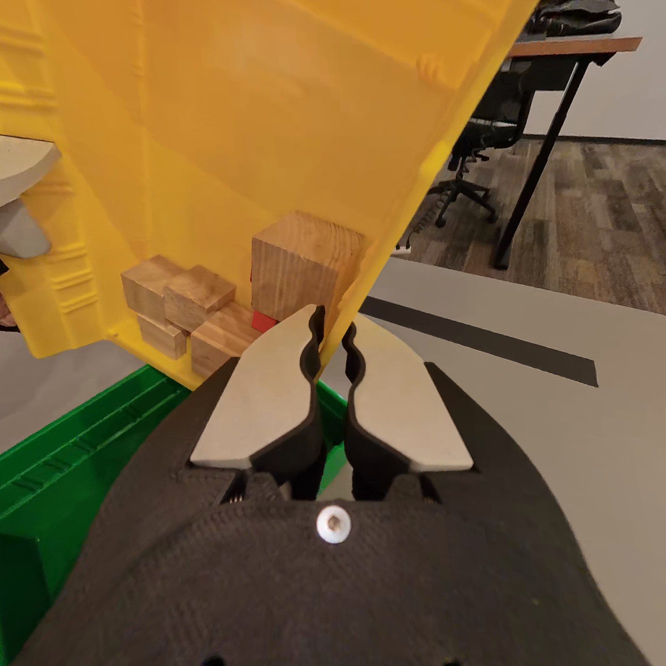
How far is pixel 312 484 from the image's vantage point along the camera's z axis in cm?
27.6

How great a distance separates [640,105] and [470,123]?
2.664 meters

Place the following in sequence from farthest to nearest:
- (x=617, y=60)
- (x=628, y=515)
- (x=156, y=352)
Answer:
(x=617, y=60) → (x=628, y=515) → (x=156, y=352)

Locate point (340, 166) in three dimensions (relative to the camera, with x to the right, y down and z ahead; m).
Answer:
(0.004, -0.092, 0.154)

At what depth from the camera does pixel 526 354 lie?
0.399 m

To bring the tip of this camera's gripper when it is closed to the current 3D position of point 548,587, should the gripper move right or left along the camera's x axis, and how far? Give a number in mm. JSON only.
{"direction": "right", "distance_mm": 32}

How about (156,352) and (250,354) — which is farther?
(156,352)

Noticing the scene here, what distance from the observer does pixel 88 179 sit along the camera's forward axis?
0.181m

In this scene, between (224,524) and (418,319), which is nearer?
(224,524)

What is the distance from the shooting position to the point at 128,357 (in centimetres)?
43.9

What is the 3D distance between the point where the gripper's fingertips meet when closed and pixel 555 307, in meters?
0.485

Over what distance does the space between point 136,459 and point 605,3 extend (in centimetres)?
203.0

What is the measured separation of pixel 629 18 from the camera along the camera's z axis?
2.529 metres

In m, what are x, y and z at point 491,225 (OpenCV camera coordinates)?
(1.145, -0.774, 2.020)

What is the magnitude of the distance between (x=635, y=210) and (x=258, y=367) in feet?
10.332

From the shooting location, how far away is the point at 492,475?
0.061 m

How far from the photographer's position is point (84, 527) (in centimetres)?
28.4

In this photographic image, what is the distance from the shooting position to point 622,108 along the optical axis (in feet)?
9.528

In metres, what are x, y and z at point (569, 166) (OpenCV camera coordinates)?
(2.302, -1.617, 2.717)

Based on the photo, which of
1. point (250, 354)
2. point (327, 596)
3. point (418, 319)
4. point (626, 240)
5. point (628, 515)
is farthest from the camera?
point (626, 240)

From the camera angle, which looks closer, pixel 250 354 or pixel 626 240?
pixel 250 354

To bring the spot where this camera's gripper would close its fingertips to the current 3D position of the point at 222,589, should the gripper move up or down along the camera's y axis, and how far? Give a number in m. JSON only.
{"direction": "down", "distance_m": 0.048}

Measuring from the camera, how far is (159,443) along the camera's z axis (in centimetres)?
6.7

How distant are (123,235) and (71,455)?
0.229 meters

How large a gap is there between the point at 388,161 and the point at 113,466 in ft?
1.320

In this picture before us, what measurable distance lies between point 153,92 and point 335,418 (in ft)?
0.964

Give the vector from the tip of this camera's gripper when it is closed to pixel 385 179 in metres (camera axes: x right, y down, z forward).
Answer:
(0.027, -0.070, 0.002)
